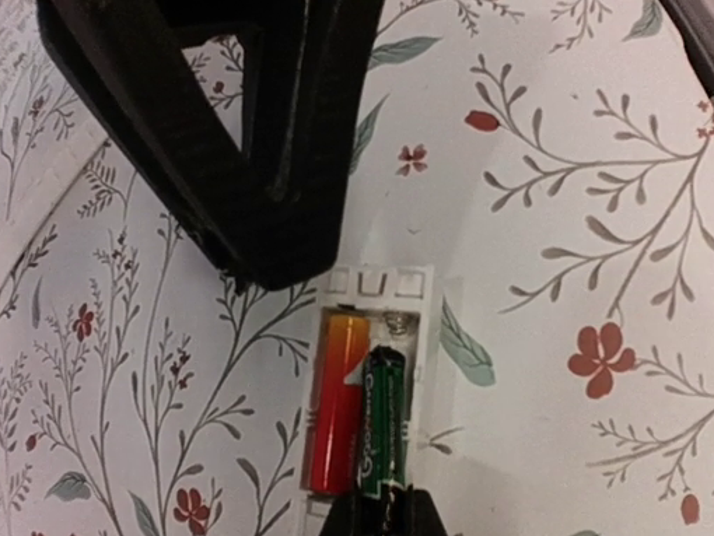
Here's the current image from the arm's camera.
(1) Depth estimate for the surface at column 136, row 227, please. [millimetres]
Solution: ~176 mm.
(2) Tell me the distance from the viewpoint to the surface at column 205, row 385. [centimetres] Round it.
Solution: ~15 cm.
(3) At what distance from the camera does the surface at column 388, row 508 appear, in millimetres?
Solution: ~87 mm.
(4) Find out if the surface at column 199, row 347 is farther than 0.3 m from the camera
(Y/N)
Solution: N.
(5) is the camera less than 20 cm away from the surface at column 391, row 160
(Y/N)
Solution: Y.
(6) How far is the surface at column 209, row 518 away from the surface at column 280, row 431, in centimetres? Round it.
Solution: ~4 cm.
